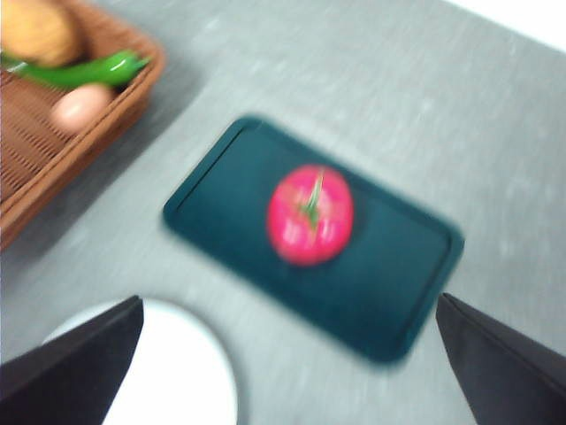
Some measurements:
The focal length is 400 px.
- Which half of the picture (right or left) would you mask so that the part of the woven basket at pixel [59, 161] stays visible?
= right
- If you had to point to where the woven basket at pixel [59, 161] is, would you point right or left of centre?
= left
